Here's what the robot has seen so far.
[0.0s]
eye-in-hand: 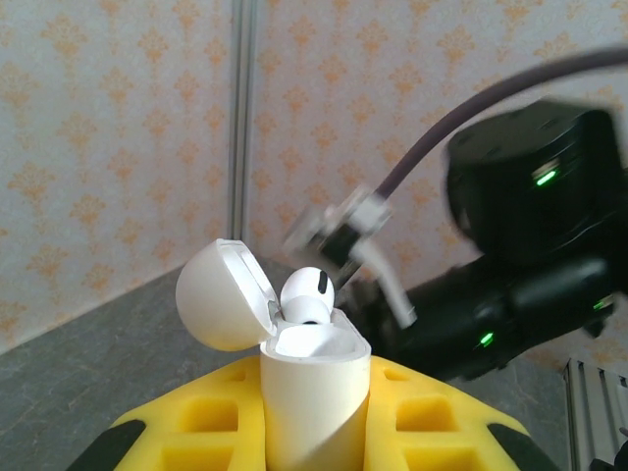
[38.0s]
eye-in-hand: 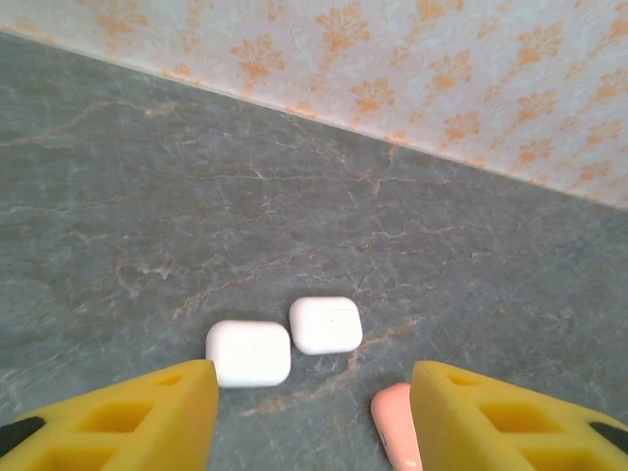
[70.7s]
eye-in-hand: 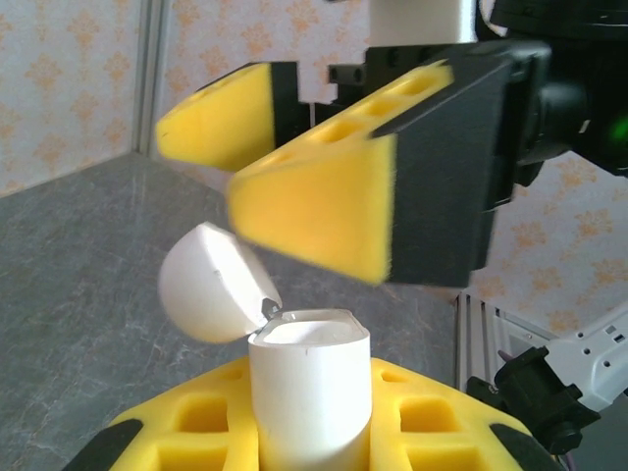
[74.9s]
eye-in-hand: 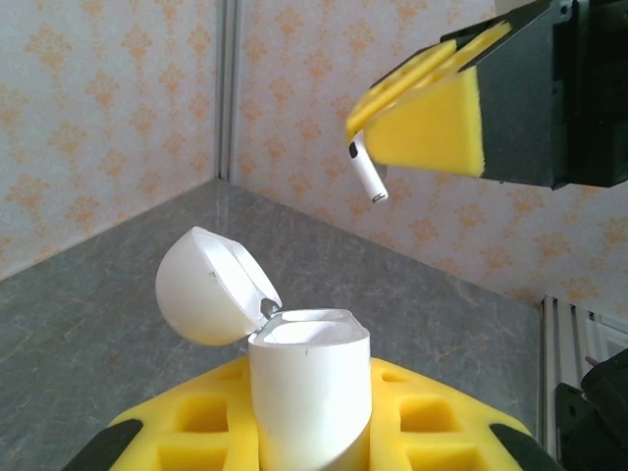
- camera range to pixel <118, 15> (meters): 0.57
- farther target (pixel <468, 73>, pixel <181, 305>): pixel <468, 73>
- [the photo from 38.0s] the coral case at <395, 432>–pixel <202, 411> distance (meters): 0.24
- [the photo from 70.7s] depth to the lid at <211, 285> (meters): 0.06
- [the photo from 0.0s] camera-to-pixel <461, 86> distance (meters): 0.62
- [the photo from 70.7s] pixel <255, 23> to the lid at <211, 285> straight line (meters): 0.70
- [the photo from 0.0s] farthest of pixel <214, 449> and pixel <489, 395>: pixel <489, 395>
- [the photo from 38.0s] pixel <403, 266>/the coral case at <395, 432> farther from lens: pixel <403, 266>
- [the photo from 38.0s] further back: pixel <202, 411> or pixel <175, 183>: pixel <175, 183>
